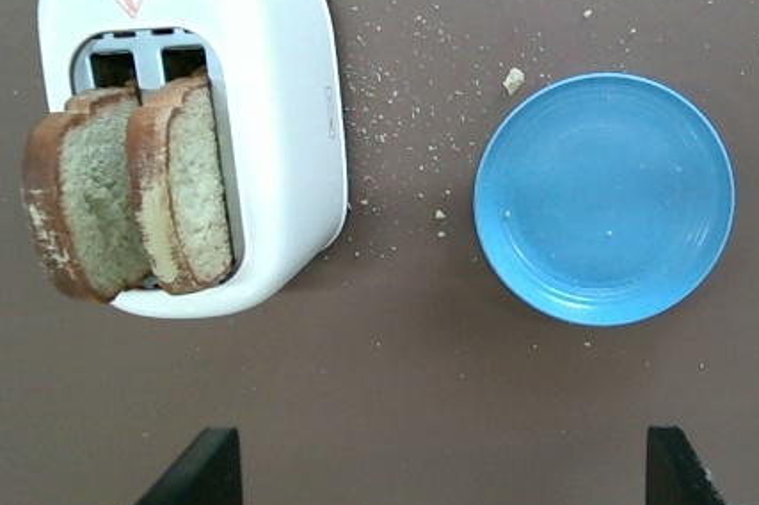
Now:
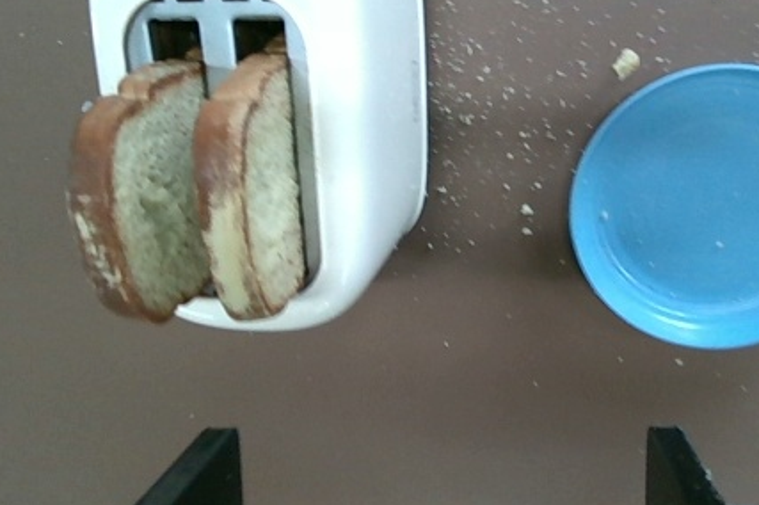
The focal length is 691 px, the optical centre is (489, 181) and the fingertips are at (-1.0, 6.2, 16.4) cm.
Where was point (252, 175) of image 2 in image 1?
[177, 168]
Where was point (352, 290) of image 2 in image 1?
[277, 276]
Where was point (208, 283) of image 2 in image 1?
[148, 275]
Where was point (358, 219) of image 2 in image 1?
[276, 211]
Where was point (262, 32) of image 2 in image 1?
[190, 63]
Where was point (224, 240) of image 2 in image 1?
[153, 217]
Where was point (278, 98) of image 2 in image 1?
[200, 110]
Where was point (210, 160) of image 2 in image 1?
[140, 153]
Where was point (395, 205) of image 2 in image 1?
[315, 206]
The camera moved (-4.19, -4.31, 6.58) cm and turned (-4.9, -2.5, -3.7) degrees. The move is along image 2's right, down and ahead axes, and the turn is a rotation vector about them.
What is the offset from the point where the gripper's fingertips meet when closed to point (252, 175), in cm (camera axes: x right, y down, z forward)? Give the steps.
Same point in image 1: (177, 168)
Lens distortion: small
With the camera's turn undone = (177, 168) rotated by (4.9, 2.5, 3.7) degrees = (214, 91)
Shift in y = 91 - 175 = -84 px
Pixels from centre = 91 - 181 = -90 px
Depth = (focal length × move down - pixels from centre × move ahead) / shift = (691 × (-4.31) - (-90) × 6.58) / (-84) = (-2978.21 - (-592.2)) / (-84) = -2386.01 / (-84) = 28.4 cm
Right of the camera = (x - centre x) × depth / focal length = (252 - 489) × 28.4 / 691 = -9.7 cm
Down from the camera = (y - centre y) × depth / focal length = (175 - 181) × 28.4 / 691 = -0.2 cm
From the fingertips = (right, down, depth) - fingertips = (-9.7, -0.2, 28.4) - (-1.0, 6.2, 16.4) = (-8.7, -6.4, 12.0) cm
Between the fingers? no
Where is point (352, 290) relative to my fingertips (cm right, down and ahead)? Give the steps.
Same point in image 1: (277, 276)
Lens distortion: small
With the camera's turn undone = (277, 276) rotated by (4.9, 2.5, 3.7) degrees = (307, 203)
Shift in y = 203 - 290 = -87 px
Pixels from centre = 203 - 181 = 22 px
Depth = (focal length × move down - pixels from centre × move ahead) / shift = (691 × (-4.31) - 22 × 6.58) / (-87) = (-2978.21 - 144.76) / (-87) = -3122.97 / (-87) = 35.9 cm
Right of the camera = (x - centre x) × depth / focal length = (352 - 489) × 35.9 / 691 = -7.1 cm
Down from the camera = (y - centre y) × depth / focal length = (290 - 181) × 35.9 / 691 = 5.7 cm
From the fingertips = (right, down, depth) - fingertips = (-7.1, 5.7, 35.9) - (-1.0, 6.2, 16.4) = (-6.1, -0.5, 19.5) cm
Between the fingers? no
